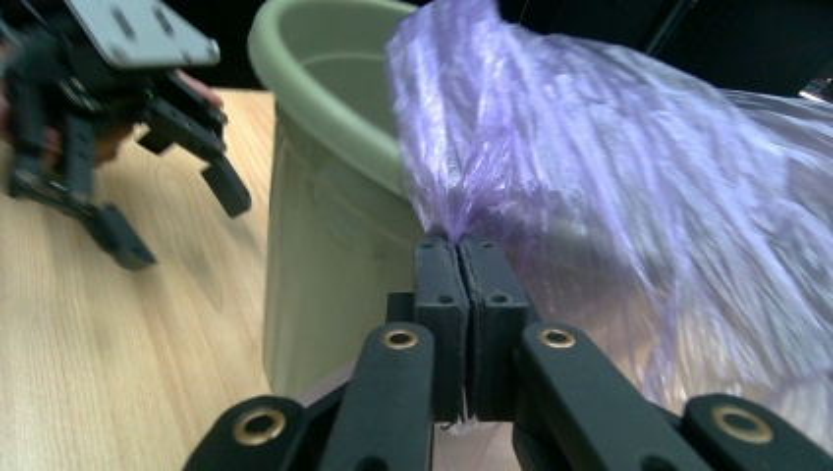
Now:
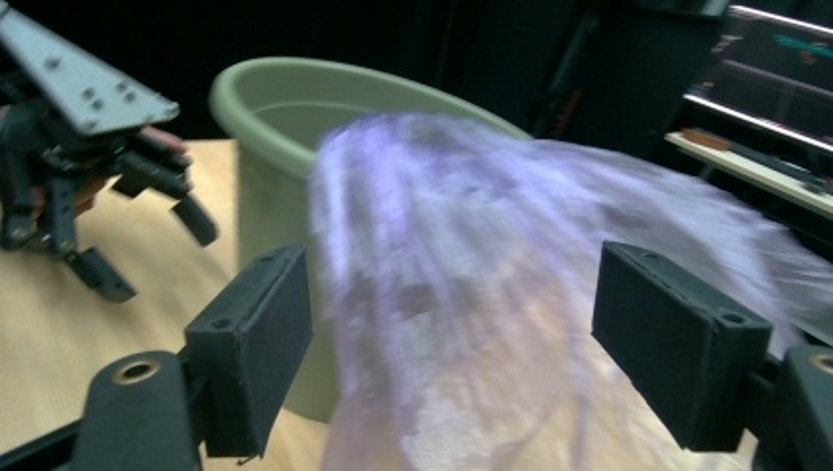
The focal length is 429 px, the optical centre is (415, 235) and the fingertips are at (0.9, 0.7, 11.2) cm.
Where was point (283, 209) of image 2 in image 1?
[328, 202]
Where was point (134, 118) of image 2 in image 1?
[170, 52]
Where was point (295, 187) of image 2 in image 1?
[344, 175]
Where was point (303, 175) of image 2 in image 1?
[359, 165]
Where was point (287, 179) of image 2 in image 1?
[336, 163]
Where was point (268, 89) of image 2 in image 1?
[319, 32]
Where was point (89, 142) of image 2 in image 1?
[116, 77]
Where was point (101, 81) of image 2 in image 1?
[133, 2]
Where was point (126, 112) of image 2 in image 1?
[161, 44]
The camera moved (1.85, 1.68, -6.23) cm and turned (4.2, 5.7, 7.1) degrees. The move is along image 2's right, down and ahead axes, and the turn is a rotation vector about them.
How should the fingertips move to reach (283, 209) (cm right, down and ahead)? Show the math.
Match in image 1: (328, 202)
Lens distortion: small
With the camera's turn undone = (328, 202) rotated by (-4.2, -5.7, -7.1) degrees = (281, 247)
Parallax in y = 247 - 209 = 38 px
Pixels from centre = 247 - 235 = 12 px
Depth = (focal length * move down - pixels from centre * move ahead) / parallax = (429 * 1.68 - 12 * (-6.23)) / 38 = (720.72 - (-74.76)) / 38 = 795.48 / 38 = 20.9 cm
Right of the camera = (x - centre x) * depth / focal length = (283 - 415) * 20.9 / 429 = -6.4 cm
Down from the camera = (y - centre y) * depth / focal length = (209 - 235) * 20.9 / 429 = -1.3 cm
From the fingertips = (right, down, depth) - fingertips = (-6.4, -1.3, 20.9) - (0.9, 0.7, 11.2) = (-7.3, -2.0, 9.7) cm
Between the fingers? no
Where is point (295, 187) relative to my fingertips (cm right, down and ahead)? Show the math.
Match in image 1: (344, 175)
Lens distortion: small
With the camera's turn undone = (344, 175) rotated by (-4.2, -5.7, -7.1) degrees = (295, 218)
Parallax in y = 218 - 187 = 31 px
Pixels from centre = 218 - 235 = -17 px
Depth = (focal length * move down - pixels from centre * move ahead) / parallax = (429 * 1.68 - (-17) * (-6.23)) / 31 = (720.72 - 105.91) / 31 = 614.81 / 31 = 19.8 cm
Right of the camera = (x - centre x) * depth / focal length = (295 - 415) * 19.8 / 429 = -5.5 cm
Down from the camera = (y - centre y) * depth / focal length = (187 - 235) * 19.8 / 429 = -2.2 cm
From the fingertips = (right, down, depth) - fingertips = (-5.5, -2.2, 19.8) - (0.9, 0.7, 11.2) = (-6.4, -2.9, 8.6) cm
Between the fingers? no
